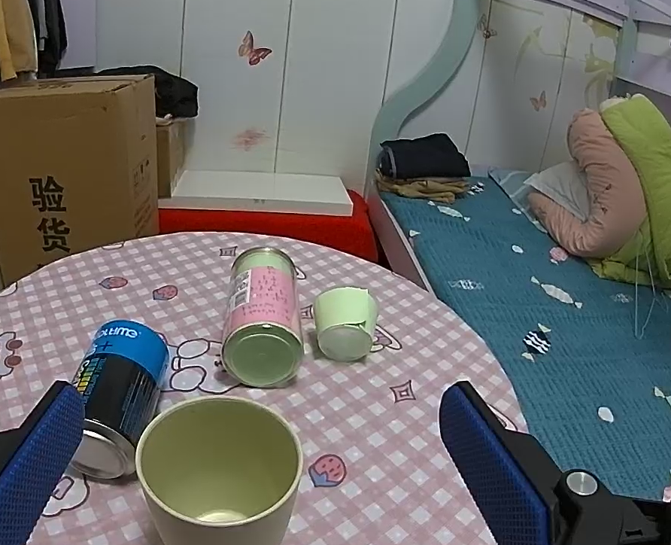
Input: 26 cm — is the pink checked cloth at [411, 435] closer than that to the camera? Return JSON.
Output: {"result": false}
Input: If you stretched a string from the pink checked cloth at [411, 435] straight to pixel [221, 40], how long would it be, in cm? No need to be exact. Return JSON.
Output: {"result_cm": 161}
Input: If you measured straight from pixel [560, 286] to the bunk bed at [599, 315] with a ruler, what would you get, in cm? No need to be exact. Return JSON.
Output: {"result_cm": 15}
Input: what is distance between pixel [540, 531] and the small pale green paper cup at [344, 321]
In cm, please. No need to be exact. Return JSON.
Output: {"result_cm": 33}
Input: Which is farther out, pixel [560, 286] or the small pale green paper cup at [344, 321]? Return JSON.
Output: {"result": "pixel [560, 286]"}
